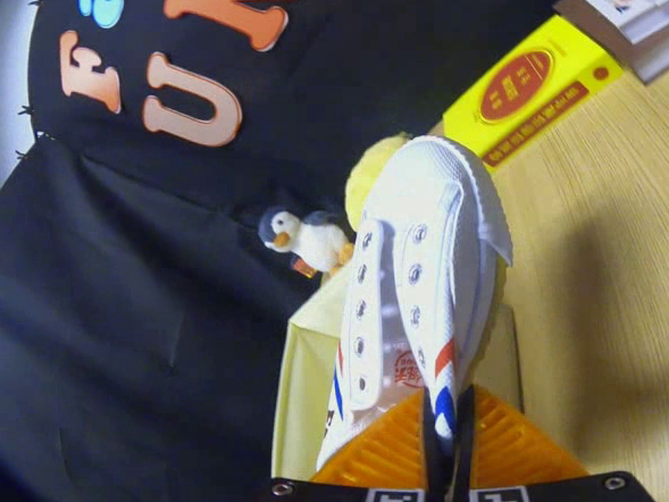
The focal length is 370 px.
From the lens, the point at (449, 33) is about 20.0 in away.
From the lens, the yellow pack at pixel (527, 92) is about 14.4 in away.
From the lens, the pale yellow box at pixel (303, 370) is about 15.2 in away.
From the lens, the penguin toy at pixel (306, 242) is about 27.5 in away.
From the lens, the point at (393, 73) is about 24.2 in away.
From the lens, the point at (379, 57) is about 23.3 in away.
